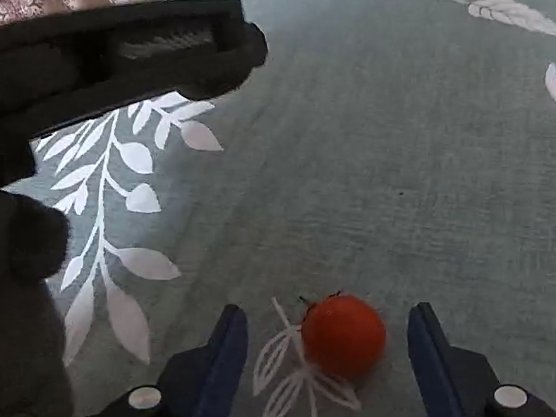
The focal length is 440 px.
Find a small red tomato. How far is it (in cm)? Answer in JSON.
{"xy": [343, 334], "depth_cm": 12.9}
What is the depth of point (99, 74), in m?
0.070
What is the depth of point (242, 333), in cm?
11.0
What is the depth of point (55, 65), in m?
0.060
